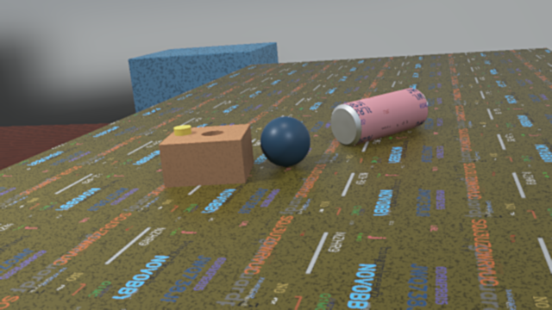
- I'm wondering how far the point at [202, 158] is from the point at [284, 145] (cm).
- Roughly 8.9 cm
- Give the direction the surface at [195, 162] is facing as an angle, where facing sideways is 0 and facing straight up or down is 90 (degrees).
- Roughly 0°
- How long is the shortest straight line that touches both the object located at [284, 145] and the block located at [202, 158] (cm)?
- Roughly 1.3 cm
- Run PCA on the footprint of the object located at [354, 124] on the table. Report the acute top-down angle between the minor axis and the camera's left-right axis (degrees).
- Roughly 54°
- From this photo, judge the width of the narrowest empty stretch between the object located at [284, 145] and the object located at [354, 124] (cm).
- Roughly 6.7 cm
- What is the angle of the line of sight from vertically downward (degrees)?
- Roughly 75°
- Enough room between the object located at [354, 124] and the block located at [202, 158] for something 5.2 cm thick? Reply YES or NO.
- YES
